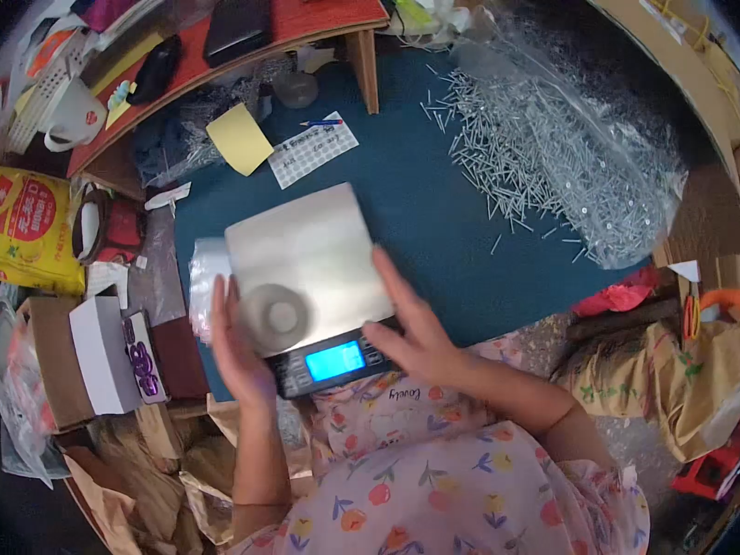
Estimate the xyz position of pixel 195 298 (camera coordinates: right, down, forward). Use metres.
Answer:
(-0.264, 0.032, 0.373)

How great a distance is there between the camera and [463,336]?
14.03 inches

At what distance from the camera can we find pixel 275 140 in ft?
1.260

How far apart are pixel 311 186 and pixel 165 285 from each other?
0.959ft

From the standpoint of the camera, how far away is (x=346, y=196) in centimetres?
30.8

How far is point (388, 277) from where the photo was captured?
0.901 feet

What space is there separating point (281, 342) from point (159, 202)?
348 millimetres

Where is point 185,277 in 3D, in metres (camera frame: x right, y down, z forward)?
(-0.291, 0.001, 0.380)

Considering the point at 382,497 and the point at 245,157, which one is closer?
the point at 382,497

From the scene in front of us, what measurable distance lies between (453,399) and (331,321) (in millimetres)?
189

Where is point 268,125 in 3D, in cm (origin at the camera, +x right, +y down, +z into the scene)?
(-16.3, -24.2, 38.8)

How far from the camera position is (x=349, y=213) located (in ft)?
0.994

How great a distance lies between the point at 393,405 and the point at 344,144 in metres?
0.360

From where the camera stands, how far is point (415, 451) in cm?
24.0

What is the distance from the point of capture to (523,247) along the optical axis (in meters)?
0.348

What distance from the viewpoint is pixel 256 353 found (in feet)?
0.964

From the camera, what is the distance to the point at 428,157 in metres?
0.369

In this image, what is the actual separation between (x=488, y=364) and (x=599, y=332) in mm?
715

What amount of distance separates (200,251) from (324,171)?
22.5cm
